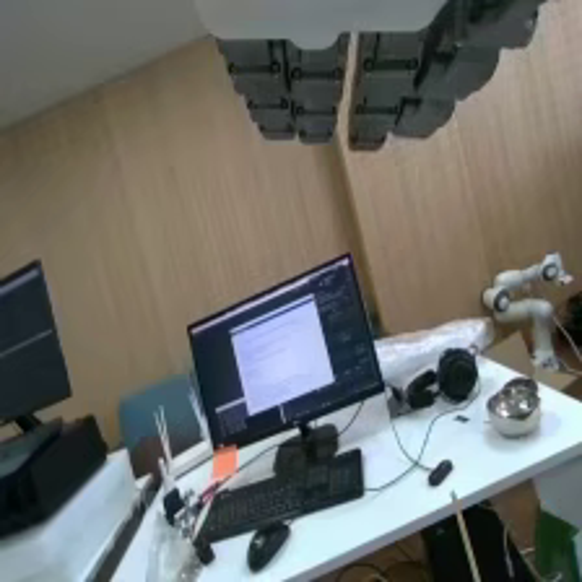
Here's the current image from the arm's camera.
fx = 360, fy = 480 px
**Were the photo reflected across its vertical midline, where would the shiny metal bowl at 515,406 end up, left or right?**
left

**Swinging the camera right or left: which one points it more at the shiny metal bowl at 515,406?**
right

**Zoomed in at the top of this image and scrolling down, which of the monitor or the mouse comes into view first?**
the monitor

